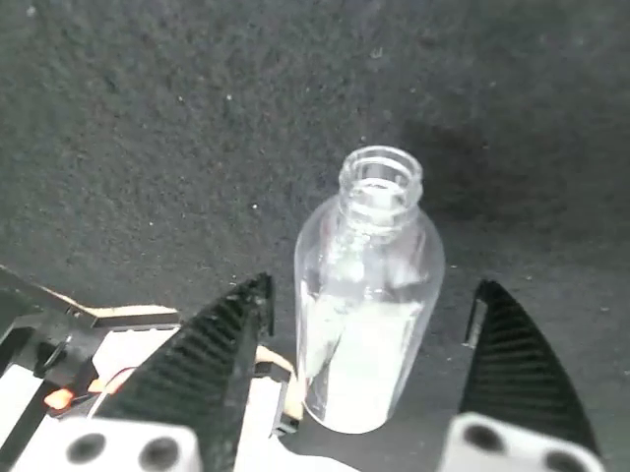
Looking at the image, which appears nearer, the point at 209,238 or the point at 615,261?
the point at 615,261

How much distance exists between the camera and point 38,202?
17.3 cm

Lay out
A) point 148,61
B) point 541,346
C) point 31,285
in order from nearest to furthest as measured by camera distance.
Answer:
point 541,346, point 148,61, point 31,285

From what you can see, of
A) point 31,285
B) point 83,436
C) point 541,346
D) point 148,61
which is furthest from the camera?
point 31,285

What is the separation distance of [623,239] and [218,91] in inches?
4.95

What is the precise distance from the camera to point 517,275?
151 millimetres

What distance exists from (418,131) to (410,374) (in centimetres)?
12.9

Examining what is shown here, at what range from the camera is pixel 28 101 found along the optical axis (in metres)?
0.140

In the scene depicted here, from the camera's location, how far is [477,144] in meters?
0.120

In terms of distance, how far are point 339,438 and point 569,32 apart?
10.02 inches

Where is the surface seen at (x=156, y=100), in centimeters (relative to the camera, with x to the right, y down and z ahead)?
(-4.5, -3.8, 13.0)

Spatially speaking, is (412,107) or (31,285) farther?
(31,285)

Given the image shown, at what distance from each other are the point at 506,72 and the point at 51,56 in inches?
4.80

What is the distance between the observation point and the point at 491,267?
0.151 m

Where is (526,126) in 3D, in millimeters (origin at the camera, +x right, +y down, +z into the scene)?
(55, -27, 114)

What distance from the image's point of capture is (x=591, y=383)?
18.5 centimetres

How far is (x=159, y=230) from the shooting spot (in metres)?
0.170

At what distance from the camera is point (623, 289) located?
0.146 meters

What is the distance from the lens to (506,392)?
0.289 ft

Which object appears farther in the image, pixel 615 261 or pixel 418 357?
pixel 418 357

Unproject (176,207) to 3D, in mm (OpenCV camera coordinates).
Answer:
(-48, -8, 160)

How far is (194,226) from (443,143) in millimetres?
93

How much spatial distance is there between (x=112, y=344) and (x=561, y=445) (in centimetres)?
22.8
